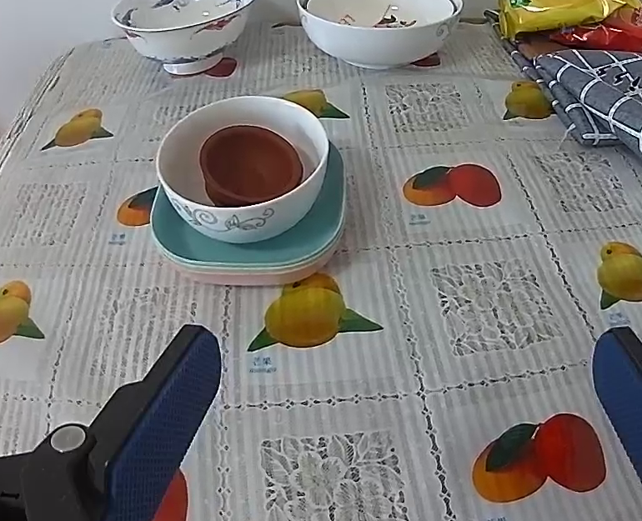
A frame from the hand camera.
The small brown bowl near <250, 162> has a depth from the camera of 361 mm.
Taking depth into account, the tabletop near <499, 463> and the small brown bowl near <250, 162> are 257 mm apart.
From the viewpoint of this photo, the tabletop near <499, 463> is 271 mm away.
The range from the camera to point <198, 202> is 344 mm.
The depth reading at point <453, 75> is 532 mm.
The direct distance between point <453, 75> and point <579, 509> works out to 458 mm.
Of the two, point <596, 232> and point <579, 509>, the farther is point <596, 232>.
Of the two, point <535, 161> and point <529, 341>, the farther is point <535, 161>.
